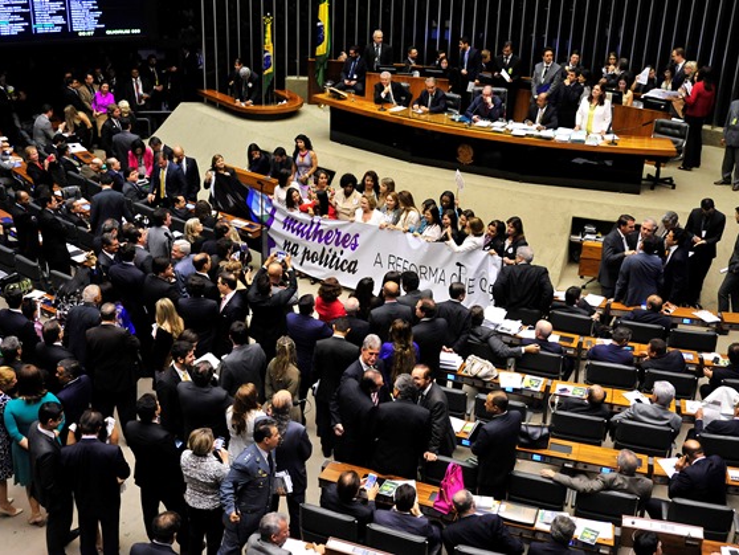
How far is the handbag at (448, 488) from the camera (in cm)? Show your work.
Opposite edges: (460, 466), (440, 512)
Physical span ≈ 38.7 cm
Span in the image = √((460 − 440)² + (512 − 466)²) = 50 px
Focal length ≈ 920 px
Depth = focal length × physical span / span in the image = 920 × 38.7 / 50 = 712.1 cm
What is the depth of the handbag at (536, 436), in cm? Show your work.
Opposite edges: (519, 436), (550, 436)
Physical span ≈ 26.9 cm
Span in the image = 550 − 519 = 31 px
Depth = focal length × physical span / span in the image = 920 × 26.9 / 31 = 798.3 cm
